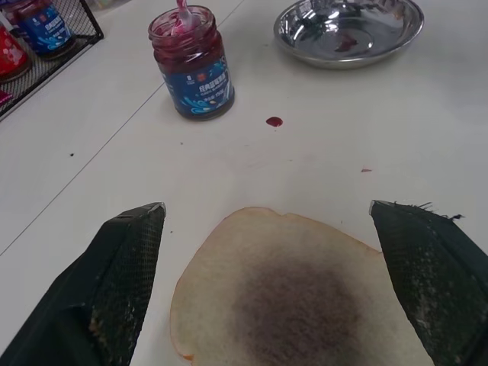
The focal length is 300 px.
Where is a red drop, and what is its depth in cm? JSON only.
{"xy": [274, 122], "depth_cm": 25.8}
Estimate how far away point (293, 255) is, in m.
0.173
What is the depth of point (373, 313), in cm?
14.7
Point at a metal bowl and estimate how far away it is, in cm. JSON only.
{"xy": [349, 31], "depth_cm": 31.6}
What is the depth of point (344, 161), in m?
0.220
